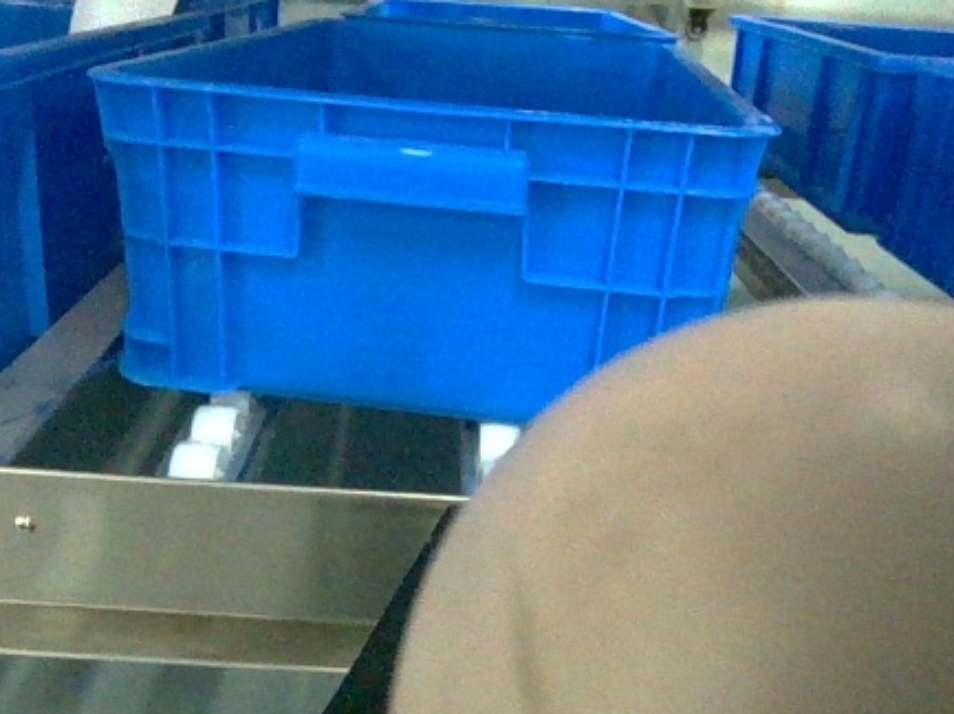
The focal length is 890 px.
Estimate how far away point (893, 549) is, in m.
0.065
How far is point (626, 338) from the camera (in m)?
0.432
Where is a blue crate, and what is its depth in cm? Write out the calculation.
Pixel: (371, 223)
Opposite edges: (122, 196), (737, 240)
Size in pixels = √((737 − 122)² + (240 − 196)²) = 617 px
Actual size ≈ 29.2 cm
Distance = focal length × actual size ÷ size in pixels = 890 × 29.2 ÷ 617 = 42.1 cm
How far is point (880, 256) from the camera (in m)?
0.774
